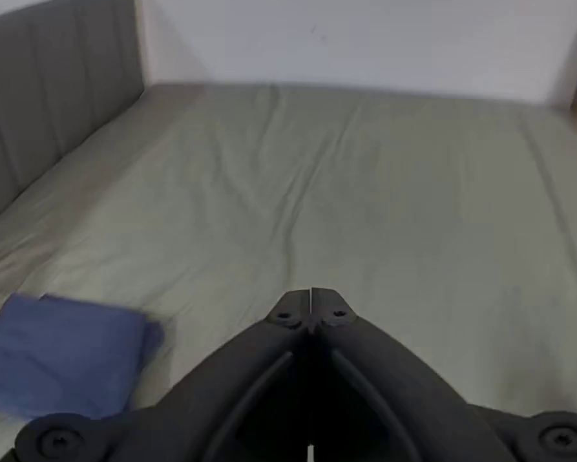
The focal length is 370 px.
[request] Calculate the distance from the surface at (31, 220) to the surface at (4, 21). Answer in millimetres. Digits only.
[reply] 393
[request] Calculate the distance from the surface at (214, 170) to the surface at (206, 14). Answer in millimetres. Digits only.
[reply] 614
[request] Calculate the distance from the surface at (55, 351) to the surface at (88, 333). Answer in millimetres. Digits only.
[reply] 51
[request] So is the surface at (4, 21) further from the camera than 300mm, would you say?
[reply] yes
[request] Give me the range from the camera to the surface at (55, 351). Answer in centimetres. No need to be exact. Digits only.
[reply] 40
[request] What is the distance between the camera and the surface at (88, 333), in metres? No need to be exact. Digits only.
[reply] 0.43
